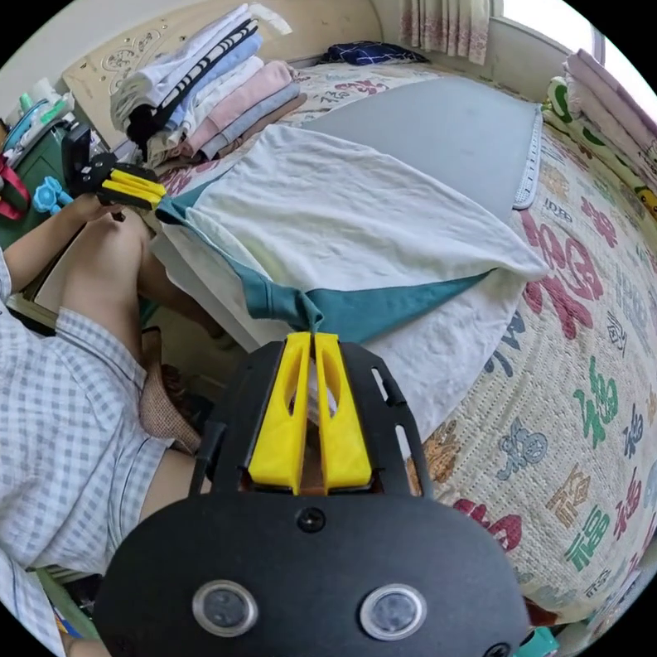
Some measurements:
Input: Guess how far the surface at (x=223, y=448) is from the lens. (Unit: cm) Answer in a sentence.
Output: In this image, the depth of the surface at (x=223, y=448) is roughly 6.1 centimeters.
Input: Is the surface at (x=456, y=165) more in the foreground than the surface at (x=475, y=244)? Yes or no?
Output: no
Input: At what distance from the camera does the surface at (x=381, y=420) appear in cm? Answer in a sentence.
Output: The z-distance from the camera to the surface at (x=381, y=420) is 7.3 centimeters.
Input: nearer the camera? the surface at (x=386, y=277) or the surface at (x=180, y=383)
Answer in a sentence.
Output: Of the surface at (x=180, y=383) and the surface at (x=386, y=277), the one nearer the lens is the surface at (x=386, y=277).
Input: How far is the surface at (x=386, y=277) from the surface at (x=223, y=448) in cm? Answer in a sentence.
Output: The distance separating the surface at (x=386, y=277) and the surface at (x=223, y=448) is roughly 24.1 centimeters.
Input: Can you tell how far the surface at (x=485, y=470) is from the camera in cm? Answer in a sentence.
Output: The z-distance from the camera to the surface at (x=485, y=470) is 20.0 centimeters.
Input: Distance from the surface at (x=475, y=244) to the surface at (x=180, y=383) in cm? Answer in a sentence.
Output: The segment joining the surface at (x=180, y=383) and the surface at (x=475, y=244) has a length of 64.8 centimeters.
